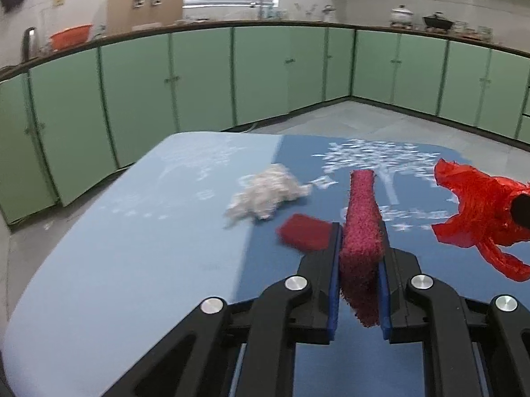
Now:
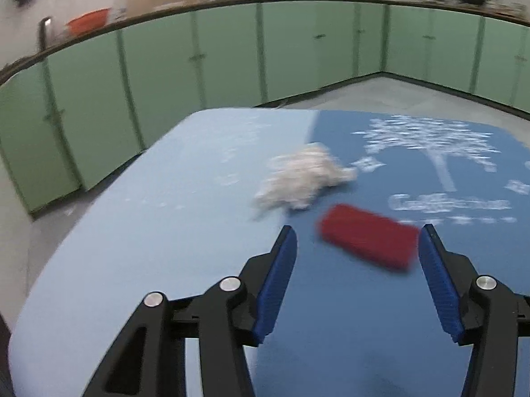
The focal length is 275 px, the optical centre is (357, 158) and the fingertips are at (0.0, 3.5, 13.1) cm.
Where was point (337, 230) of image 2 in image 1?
[294, 235]
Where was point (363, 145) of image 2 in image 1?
[321, 166]
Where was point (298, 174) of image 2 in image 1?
[262, 190]
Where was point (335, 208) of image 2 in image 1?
[293, 217]
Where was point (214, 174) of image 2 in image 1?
[192, 189]
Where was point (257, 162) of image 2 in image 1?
[229, 180]
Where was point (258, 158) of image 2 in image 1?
[230, 176]
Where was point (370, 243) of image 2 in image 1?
[320, 245]
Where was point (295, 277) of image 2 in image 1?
[259, 274]
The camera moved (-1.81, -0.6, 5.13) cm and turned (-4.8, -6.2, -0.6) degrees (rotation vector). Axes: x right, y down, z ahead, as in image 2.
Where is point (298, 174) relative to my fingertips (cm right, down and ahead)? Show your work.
Same point in image 1: (262, 190)
Lens distortion: small
With the camera's turn undone = (262, 190) rotated by (4.8, 6.2, 0.6) degrees = (295, 165)
Shift in y = 165 - 174 = -9 px, too small to triangulate
Estimated depth ~ 25.5 cm
Right of the camera = (x - centre x) * depth / focal length = (298 - 357) * 25.5 / 275 = -5.5 cm
Down from the camera = (y - centre y) * depth / focal length = (174 - 158) * 25.5 / 275 = 1.5 cm
From the fingertips = (right, down, depth) - fingertips = (-5.5, 1.5, 25.5) - (0.0, 3.5, 13.1) = (-5.5, -2.0, 12.4) cm
Between the fingers? no
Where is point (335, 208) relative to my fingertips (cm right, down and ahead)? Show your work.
Same point in image 1: (293, 217)
Lens distortion: too large to triangulate
Estimated depth ~ 24.1 cm
Right of the camera = (x - centre x) * depth / focal length = (335 - 357) * 24.1 / 275 = -1.9 cm
Down from the camera = (y - centre y) * depth / focal length = (208 - 158) * 24.1 / 275 = 4.4 cm
From the fingertips = (right, down, depth) - fingertips = (-1.9, 4.4, 24.1) - (0.0, 3.5, 13.1) = (-1.9, 0.9, 11.0) cm
Between the fingers? no
